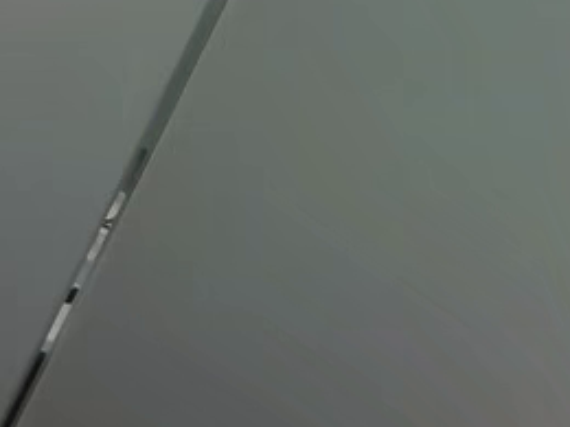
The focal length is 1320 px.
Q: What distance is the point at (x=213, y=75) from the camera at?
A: about 694 millimeters
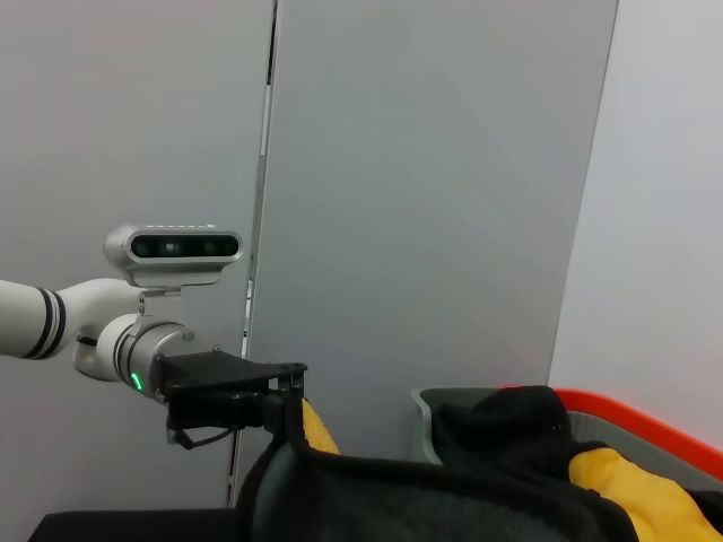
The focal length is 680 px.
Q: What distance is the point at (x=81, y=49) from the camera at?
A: about 689 millimeters
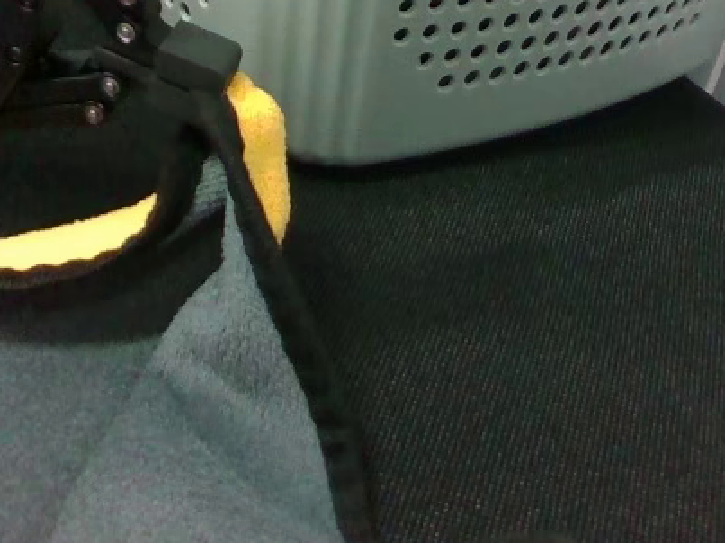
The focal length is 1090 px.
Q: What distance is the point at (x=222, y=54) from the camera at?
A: about 252 millimeters
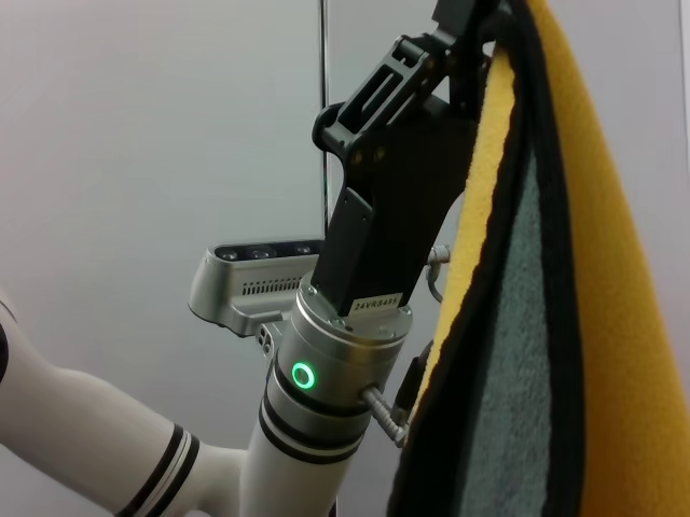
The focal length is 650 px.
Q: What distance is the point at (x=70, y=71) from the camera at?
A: about 656 millimeters
